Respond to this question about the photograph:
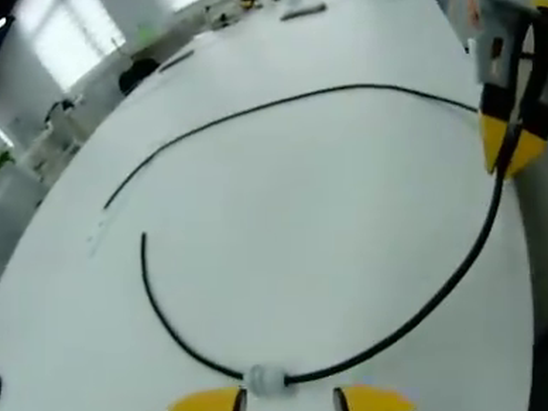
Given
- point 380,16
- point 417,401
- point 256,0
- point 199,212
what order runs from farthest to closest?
1. point 256,0
2. point 380,16
3. point 199,212
4. point 417,401

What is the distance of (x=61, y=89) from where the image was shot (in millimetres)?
3079

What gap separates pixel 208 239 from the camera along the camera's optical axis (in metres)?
0.33

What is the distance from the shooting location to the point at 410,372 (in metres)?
0.17

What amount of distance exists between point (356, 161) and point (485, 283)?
0.19 meters

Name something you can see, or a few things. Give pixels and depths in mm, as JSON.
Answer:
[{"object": "gland", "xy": [266, 379], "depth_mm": 198}]

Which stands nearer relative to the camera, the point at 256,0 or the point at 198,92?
the point at 198,92

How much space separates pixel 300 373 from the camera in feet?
0.65

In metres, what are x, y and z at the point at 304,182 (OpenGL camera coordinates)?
(0.033, 0.026, -0.331)

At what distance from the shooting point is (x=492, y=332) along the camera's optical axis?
15.9 cm

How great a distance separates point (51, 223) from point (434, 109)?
848 millimetres

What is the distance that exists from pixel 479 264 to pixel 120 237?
457 millimetres

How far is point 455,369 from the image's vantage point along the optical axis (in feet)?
0.51

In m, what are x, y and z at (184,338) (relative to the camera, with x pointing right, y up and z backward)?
(-0.088, -0.125, -0.258)

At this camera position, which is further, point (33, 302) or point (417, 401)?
point (33, 302)

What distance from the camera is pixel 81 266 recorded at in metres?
0.42

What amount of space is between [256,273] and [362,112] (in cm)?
25.8

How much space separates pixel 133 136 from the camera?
0.69 m
